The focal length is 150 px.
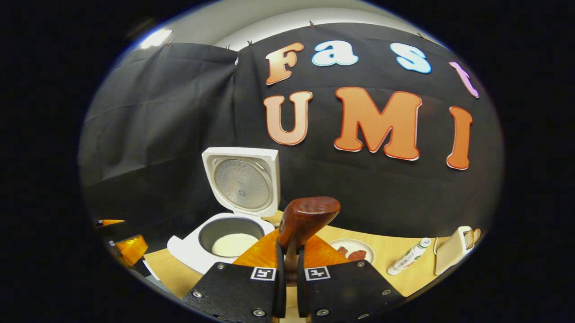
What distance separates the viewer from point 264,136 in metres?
0.776

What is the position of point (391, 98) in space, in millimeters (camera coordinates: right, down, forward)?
(386, -280, 381)

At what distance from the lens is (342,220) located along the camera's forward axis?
598mm

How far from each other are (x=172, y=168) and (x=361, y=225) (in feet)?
3.672

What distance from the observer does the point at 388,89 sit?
37.6cm

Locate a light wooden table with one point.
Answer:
[391, 255]

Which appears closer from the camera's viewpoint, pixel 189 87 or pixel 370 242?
pixel 370 242

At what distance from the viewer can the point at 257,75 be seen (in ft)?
2.346

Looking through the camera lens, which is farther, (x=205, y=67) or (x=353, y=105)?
(x=205, y=67)

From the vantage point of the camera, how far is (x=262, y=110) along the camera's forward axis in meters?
0.748

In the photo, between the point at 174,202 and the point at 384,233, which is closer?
the point at 384,233

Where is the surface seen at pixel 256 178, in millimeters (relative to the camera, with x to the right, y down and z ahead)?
(-79, 40, 349)

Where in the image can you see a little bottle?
(409, 257)

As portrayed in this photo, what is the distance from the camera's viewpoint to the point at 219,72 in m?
0.746

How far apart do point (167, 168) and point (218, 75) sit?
0.799m

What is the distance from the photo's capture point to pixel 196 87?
0.656 m

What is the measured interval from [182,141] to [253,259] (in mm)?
923

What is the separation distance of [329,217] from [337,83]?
61.4 cm

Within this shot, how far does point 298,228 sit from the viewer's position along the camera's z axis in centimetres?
7.8
